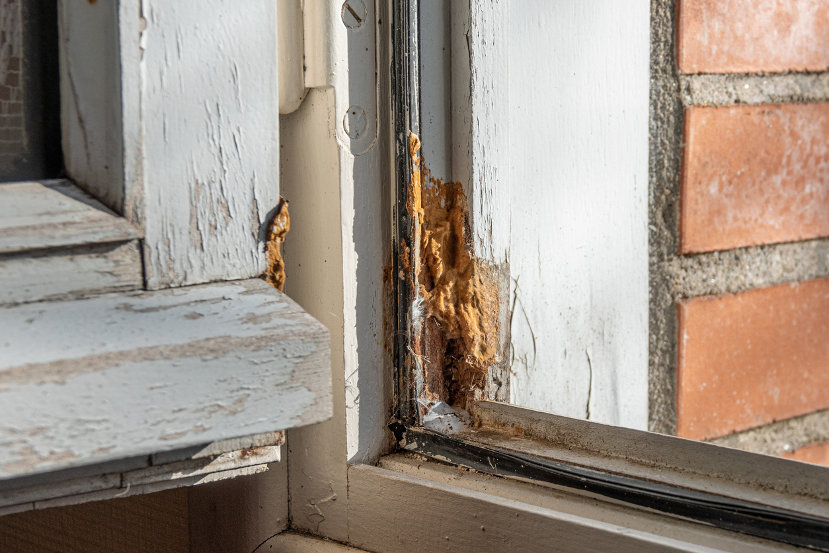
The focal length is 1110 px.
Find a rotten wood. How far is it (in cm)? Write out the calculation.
Pixel: (276, 245)
Endpoints: (274, 286), (281, 196)
Size in pixels = √((281 - 274)² + (286 - 196)²) = 90 px
Actual size ≈ 4.3 cm
Distance from the camera = focal length · actual size / size in pixels = 1110 · 4.3 / 90 = 53.0 cm
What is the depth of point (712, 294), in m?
0.787
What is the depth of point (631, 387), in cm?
72.3
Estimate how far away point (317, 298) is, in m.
0.577
